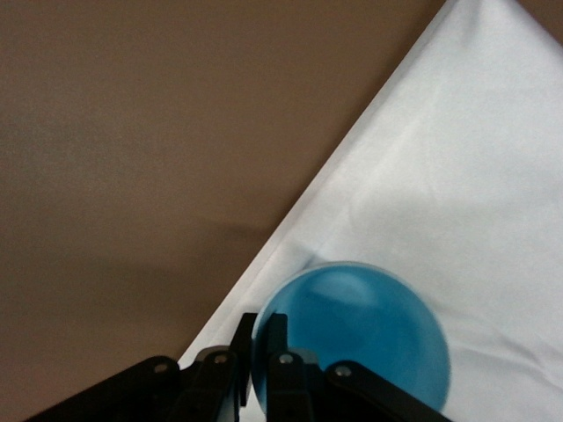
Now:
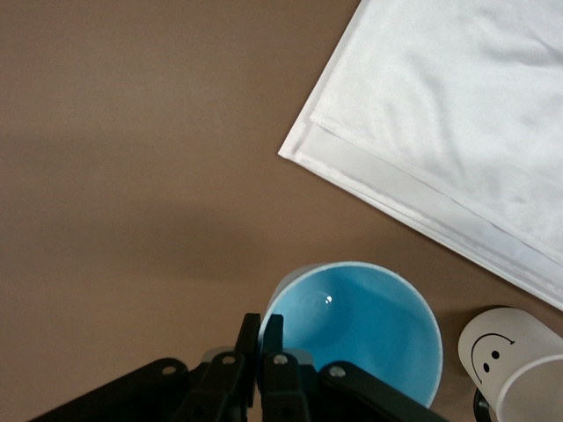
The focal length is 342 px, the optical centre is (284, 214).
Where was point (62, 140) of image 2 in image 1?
out of view
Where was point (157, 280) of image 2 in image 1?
out of view
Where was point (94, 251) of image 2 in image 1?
out of view
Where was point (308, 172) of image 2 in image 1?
out of view
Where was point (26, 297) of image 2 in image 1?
out of view
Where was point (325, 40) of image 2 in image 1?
[212, 286]
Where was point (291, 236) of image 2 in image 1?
out of view
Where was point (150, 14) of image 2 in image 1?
out of view
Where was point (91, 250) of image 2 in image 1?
out of view
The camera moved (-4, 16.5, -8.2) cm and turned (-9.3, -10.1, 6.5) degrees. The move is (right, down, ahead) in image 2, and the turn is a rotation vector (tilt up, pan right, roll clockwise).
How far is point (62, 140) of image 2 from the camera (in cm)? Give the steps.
In image 1: out of view, so can't triangulate
Estimated depth ≈ 32.9 cm
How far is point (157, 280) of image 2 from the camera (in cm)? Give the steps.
In image 1: out of view, so can't triangulate
Estimated depth ≈ 35.7 cm
